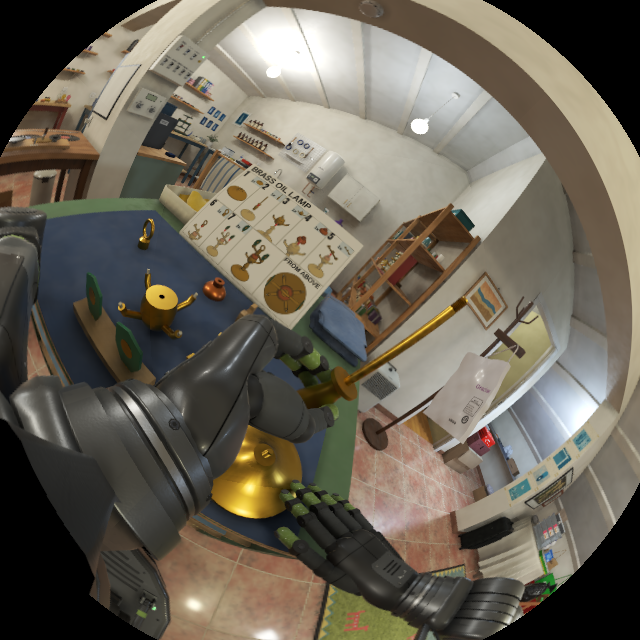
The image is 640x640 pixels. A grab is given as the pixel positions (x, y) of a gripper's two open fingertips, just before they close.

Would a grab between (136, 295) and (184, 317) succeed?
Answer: Yes

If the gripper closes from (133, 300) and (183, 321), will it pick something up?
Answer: Yes

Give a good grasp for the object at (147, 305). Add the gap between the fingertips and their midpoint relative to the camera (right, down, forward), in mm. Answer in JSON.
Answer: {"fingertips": [[133, 302], [180, 328]], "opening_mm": 86, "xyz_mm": [-234, -7, 248]}

